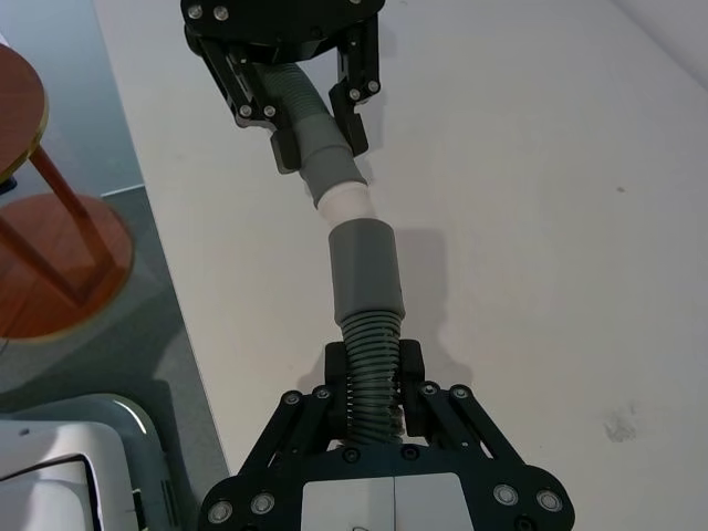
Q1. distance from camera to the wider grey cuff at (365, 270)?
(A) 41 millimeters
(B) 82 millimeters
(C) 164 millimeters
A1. C

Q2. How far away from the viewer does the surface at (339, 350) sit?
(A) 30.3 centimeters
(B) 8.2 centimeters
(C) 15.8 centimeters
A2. C

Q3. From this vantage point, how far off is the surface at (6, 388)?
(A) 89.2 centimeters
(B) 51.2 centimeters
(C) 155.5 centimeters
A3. A

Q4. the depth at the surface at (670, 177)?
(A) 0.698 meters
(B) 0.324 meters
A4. B

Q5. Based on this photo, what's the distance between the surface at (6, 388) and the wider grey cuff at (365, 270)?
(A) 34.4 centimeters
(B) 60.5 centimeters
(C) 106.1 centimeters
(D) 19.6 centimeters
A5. C

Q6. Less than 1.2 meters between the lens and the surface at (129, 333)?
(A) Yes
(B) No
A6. A

